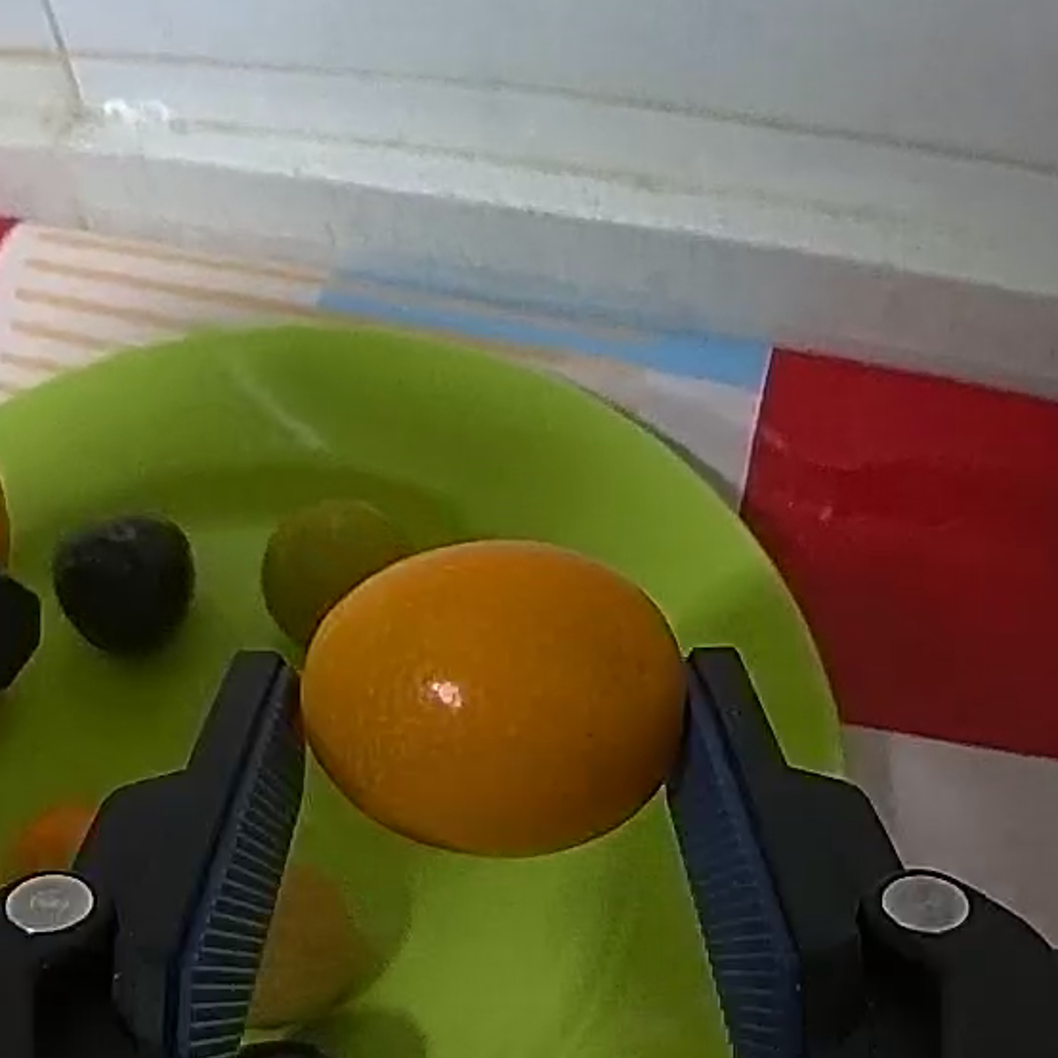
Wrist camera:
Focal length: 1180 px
Q: Is the breadth of the smoother yellow-orange fruit smaller than 16 millimetres?
A: no
Q: How far back from the lens is the smoother yellow-orange fruit?
A: Relative to the camera, the smoother yellow-orange fruit sits at a depth of 101 millimetres.
